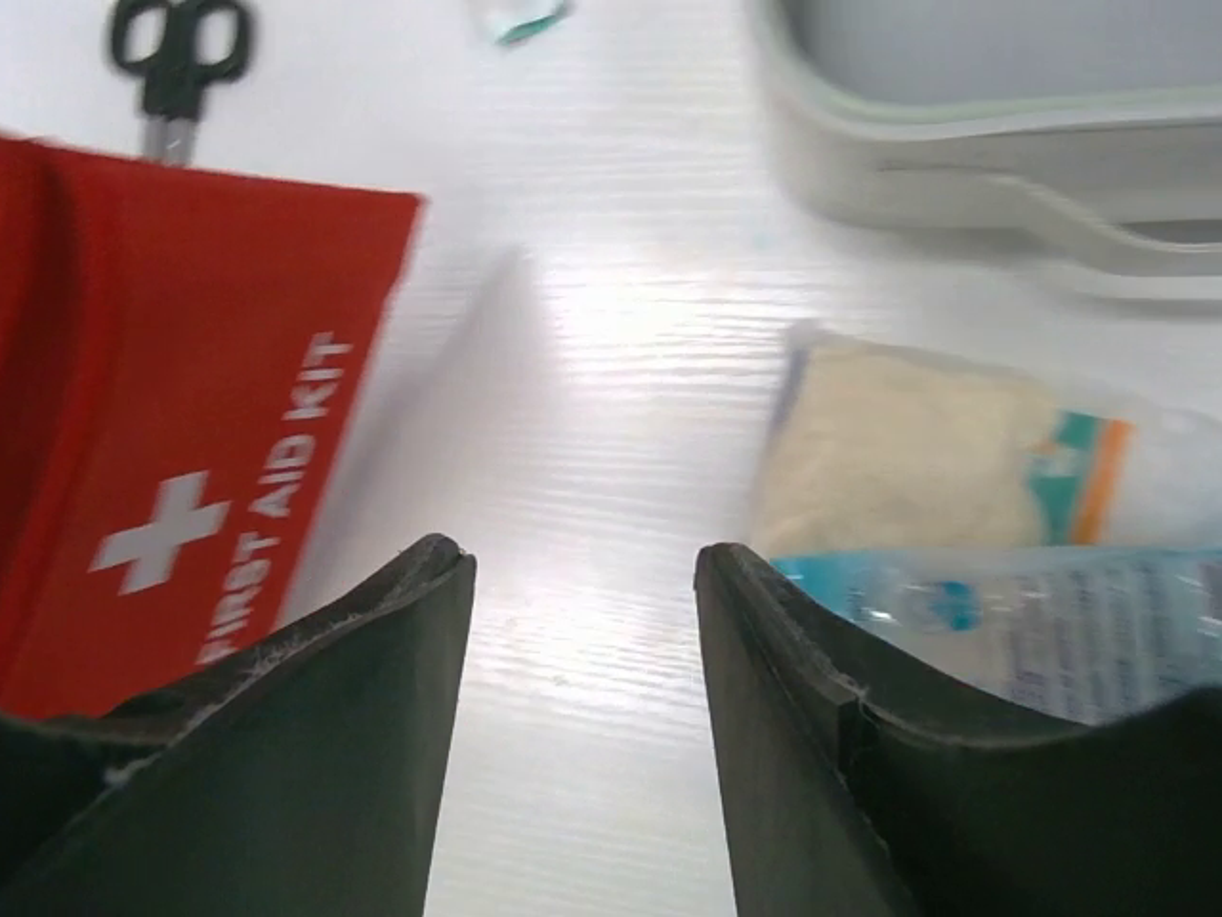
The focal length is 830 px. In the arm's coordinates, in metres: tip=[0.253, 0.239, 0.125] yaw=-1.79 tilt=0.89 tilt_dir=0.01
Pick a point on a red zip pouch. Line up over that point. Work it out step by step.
Red zip pouch: pixel (86, 323)
Going straight down, the gripper lands at: (686, 507)
Error right in the picture ≈ -0.098 m
Error up in the picture ≈ 0.044 m
Picture right, in the arm's axes = (cos(yaw), sin(yaw)) = (cos(-1.79), sin(-1.79)) = (-0.217, -0.976)
Picture up, in the arm's axes = (-sin(yaw), cos(yaw)) = (0.976, -0.217)
Move = error right × picture right + error up × picture up = -0.098 × (-0.217, -0.976) + 0.044 × (0.976, -0.217) = (0.064, 0.086) m
Target = tip + move = (0.253, 0.239) + (0.064, 0.086) = (0.317, 0.325) m
Distance to move = √(0.064² + 0.086²) = 0.107 m
Lined up before moving (within 0.02 m)? 0.107 ≥ 0.02, so no
